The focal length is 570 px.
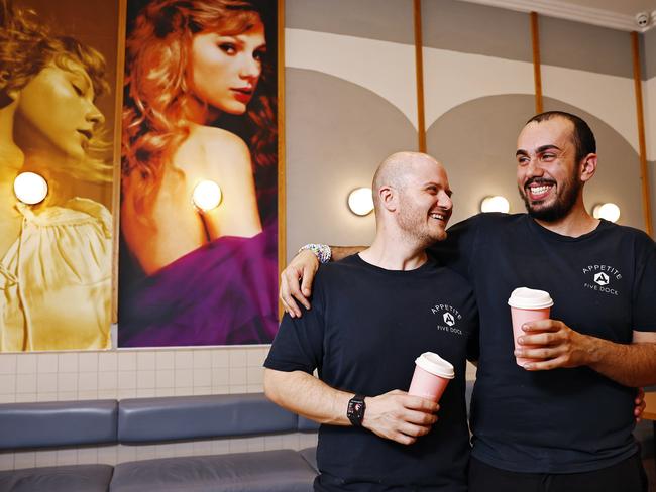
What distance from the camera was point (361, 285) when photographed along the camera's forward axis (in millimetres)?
1626

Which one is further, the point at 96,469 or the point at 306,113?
the point at 306,113

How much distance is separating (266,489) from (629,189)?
4.17 m

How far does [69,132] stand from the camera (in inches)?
150

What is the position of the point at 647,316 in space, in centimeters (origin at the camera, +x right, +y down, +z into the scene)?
(90, 20, 161)

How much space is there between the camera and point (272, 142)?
423cm

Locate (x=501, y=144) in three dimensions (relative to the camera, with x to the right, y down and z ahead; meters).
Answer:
(1.47, -0.86, 4.88)

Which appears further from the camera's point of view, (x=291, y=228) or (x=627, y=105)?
(x=627, y=105)

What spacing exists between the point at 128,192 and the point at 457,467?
3.03 metres

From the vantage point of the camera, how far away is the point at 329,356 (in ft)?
5.19

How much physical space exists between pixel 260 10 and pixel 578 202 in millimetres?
3259

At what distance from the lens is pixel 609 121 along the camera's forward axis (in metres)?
5.27

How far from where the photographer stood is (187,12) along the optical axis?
411 cm

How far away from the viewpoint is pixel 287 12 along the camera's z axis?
172 inches

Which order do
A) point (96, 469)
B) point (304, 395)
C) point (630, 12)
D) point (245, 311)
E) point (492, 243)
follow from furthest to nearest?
point (630, 12), point (245, 311), point (96, 469), point (492, 243), point (304, 395)

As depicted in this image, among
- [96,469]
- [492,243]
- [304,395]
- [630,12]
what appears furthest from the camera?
[630,12]

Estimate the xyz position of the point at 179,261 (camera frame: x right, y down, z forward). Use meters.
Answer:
(-1.02, 0.11, 3.92)

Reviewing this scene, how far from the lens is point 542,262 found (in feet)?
5.52

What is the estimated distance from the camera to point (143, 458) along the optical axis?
3711mm

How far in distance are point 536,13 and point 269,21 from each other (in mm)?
2439

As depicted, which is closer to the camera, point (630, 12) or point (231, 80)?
point (231, 80)

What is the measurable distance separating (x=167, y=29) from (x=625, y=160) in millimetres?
4133

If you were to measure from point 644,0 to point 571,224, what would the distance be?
4388mm
